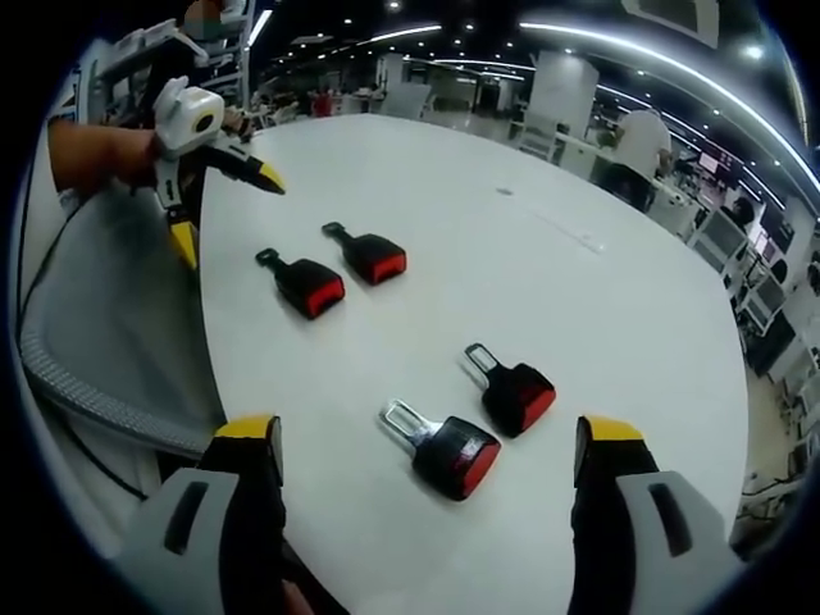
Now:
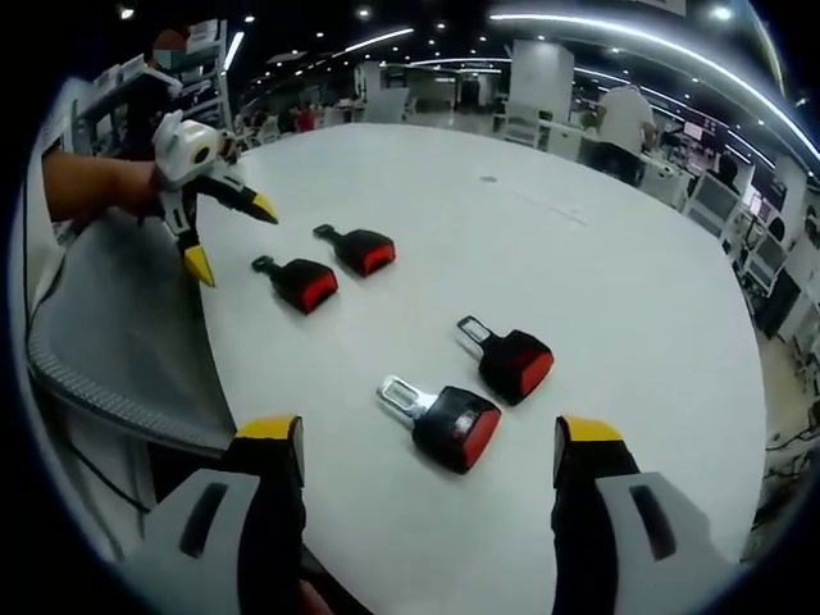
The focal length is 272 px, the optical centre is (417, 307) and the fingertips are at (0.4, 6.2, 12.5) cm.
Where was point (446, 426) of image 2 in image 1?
[448, 455]
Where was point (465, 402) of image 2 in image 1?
[468, 434]
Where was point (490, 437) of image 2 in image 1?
[488, 469]
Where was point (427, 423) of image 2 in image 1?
[429, 450]
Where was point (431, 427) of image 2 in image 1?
[433, 455]
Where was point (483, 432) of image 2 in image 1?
[482, 464]
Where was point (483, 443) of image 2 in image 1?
[481, 475]
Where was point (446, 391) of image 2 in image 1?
[450, 421]
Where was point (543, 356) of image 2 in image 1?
[547, 393]
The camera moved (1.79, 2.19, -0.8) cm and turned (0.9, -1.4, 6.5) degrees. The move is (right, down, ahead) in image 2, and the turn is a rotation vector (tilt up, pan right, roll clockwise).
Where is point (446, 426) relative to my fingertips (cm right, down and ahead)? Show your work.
In image 1: (448, 455)
Lens distortion: too large to triangulate
Depth ≈ 16.9 cm
Right of the camera ≈ 1.9 cm
Down from the camera ≈ 8.0 cm
Offset = (right, down, depth) − fingertips = (1.9, 8.0, 16.9) − (0.4, 6.2, 12.5) = (1.5, 1.8, 4.4) cm
Between the fingers? no
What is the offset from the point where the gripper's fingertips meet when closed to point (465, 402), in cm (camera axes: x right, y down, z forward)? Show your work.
In image 1: (468, 434)
Lens distortion: too large to triangulate
Depth ≈ 18.0 cm
Right of the camera ≈ 3.4 cm
Down from the camera ≈ 6.7 cm
Offset = (right, down, depth) − fingertips = (3.4, 6.7, 18.0) − (0.4, 6.2, 12.5) = (3.0, 0.5, 5.5) cm
Between the fingers? no
